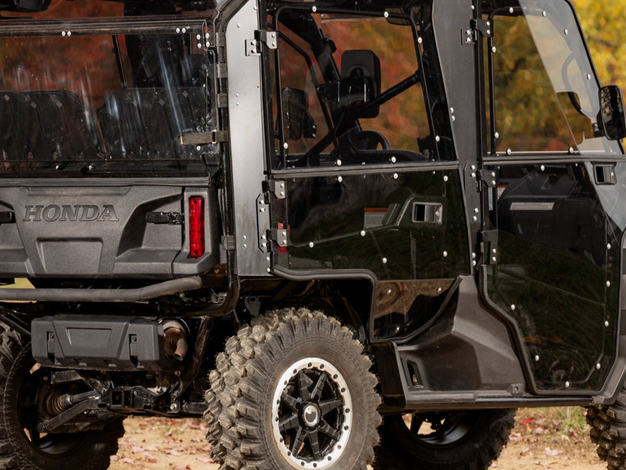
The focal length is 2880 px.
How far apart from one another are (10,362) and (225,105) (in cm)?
274

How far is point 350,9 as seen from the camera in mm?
13466

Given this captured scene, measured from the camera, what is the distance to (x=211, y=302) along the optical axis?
1304cm

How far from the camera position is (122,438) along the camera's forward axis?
66.7 feet

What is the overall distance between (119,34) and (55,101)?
571mm

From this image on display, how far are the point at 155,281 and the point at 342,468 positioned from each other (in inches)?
50.7

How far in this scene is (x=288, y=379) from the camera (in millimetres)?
13094

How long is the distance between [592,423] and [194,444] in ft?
18.8

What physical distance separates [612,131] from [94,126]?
119 inches

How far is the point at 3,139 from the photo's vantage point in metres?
13.6

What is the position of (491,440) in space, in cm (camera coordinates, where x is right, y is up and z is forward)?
(104, -120, 1673)

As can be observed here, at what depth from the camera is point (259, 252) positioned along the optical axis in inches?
491

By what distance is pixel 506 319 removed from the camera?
14.3m

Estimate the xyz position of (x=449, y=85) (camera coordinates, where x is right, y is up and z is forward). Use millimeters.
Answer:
(658, 722, 13879)

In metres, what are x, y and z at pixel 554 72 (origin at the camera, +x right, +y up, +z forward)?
(1.24, 0.84, 14.78)

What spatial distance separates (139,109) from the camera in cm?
1295

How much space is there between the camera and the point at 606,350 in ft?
48.9

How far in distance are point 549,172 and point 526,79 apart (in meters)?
0.49
